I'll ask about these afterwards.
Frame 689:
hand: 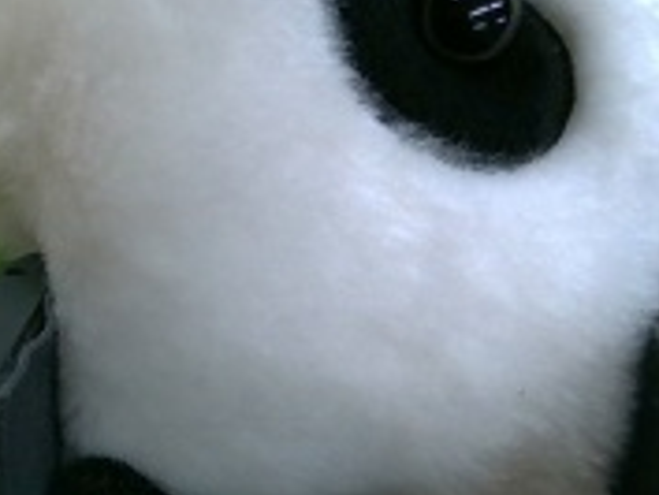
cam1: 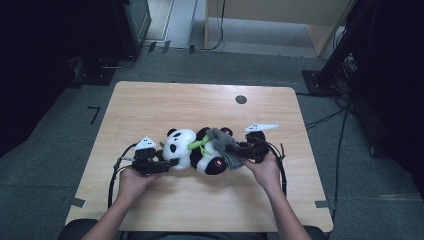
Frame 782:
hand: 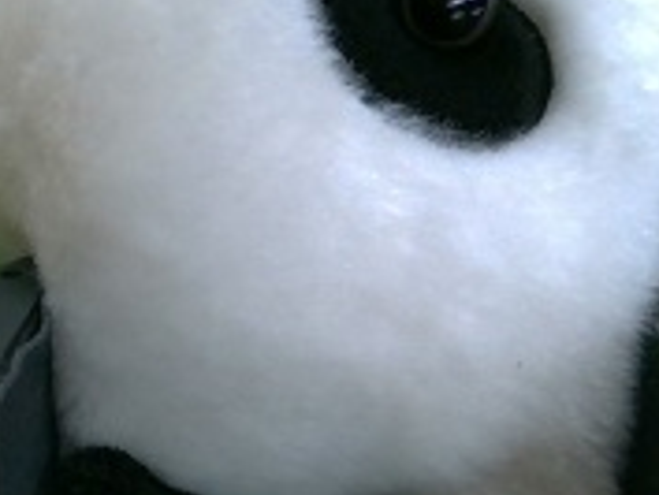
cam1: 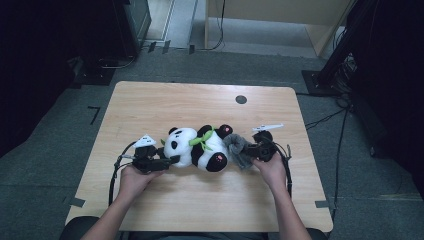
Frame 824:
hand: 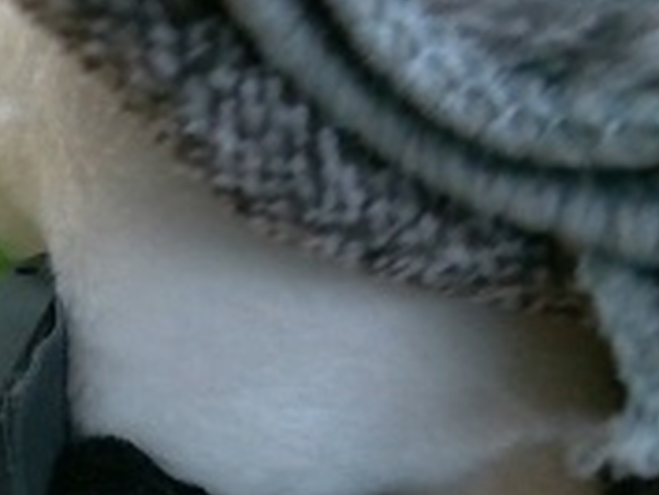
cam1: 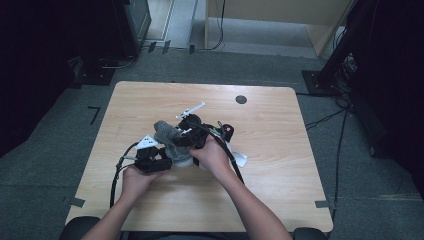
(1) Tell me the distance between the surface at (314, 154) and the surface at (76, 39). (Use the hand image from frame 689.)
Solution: around 3.0 centimeters
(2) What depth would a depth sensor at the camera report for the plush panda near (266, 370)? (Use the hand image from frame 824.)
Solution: around 8.6 centimeters
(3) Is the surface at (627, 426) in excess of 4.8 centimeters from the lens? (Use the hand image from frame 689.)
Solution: yes
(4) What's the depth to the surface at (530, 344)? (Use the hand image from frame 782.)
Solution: around 9.0 centimeters
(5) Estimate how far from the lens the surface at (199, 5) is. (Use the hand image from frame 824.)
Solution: around 6.2 centimeters
